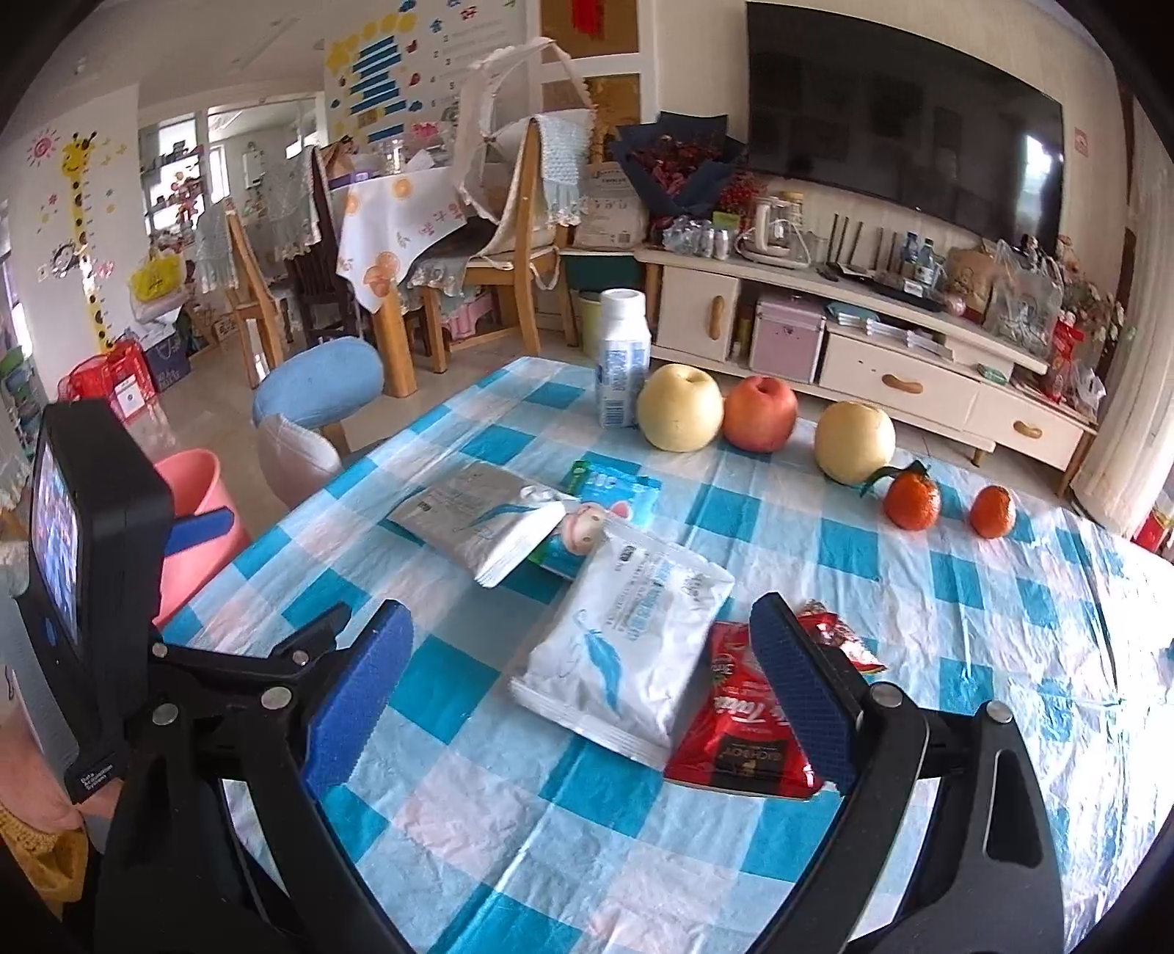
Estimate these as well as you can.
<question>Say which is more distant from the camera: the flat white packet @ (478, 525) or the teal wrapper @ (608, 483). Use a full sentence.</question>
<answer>When the flat white packet @ (478, 525) and the teal wrapper @ (608, 483) are compared by camera distance, the farther is the teal wrapper.</answer>
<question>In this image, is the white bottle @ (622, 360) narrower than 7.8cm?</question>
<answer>yes</answer>
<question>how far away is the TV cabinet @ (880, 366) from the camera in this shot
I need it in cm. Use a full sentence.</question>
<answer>The distance from the camera to the TV cabinet @ (880, 366) is 112.8cm.</answer>
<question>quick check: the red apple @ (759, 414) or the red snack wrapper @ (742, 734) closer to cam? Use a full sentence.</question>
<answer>In the comparison between the red apple @ (759, 414) and the red snack wrapper @ (742, 734), the closer to the camera is the red snack wrapper.</answer>
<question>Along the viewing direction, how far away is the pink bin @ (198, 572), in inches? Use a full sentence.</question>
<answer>From the viewpoint of this photo, the pink bin @ (198, 572) is 11.0in away.</answer>
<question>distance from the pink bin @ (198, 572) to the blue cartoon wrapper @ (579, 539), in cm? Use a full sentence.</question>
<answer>As the crow flies, the pink bin @ (198, 572) to the blue cartoon wrapper @ (579, 539) is 33.3cm.</answer>
